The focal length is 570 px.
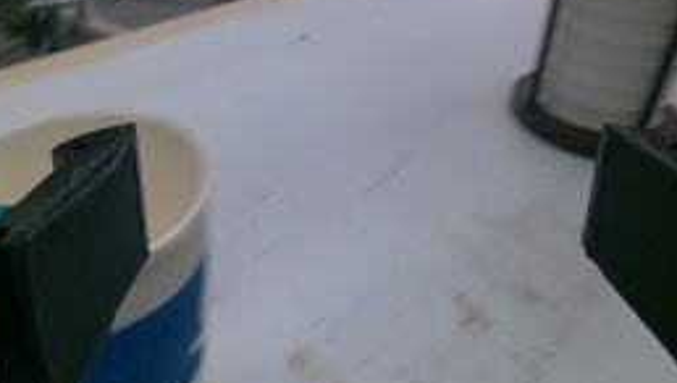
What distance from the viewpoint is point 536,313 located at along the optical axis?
251 mm

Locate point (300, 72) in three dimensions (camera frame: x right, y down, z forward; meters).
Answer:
(-0.029, -0.089, 0.419)

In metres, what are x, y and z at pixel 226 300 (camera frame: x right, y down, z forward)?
(-0.048, 0.046, 0.247)

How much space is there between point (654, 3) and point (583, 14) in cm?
3.6

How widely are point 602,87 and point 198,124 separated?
0.800 ft

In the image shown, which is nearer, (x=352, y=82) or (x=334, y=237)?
(x=334, y=237)

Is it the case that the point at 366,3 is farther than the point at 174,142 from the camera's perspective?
Yes

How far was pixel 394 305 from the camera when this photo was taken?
0.249m

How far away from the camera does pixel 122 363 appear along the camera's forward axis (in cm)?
16.2

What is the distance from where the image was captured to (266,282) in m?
0.256

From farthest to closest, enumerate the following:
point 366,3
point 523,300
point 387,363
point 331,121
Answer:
point 366,3 > point 331,121 > point 523,300 > point 387,363

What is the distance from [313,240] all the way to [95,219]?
0.204 meters

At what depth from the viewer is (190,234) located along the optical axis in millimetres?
148

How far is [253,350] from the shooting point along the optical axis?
0.748ft

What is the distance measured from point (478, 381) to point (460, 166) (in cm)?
14.2

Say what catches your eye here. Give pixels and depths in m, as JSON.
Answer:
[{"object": "cup", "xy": [140, 347], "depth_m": 0.161}]

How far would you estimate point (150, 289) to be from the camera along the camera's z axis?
14.2 cm

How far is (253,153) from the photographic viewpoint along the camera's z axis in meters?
0.333
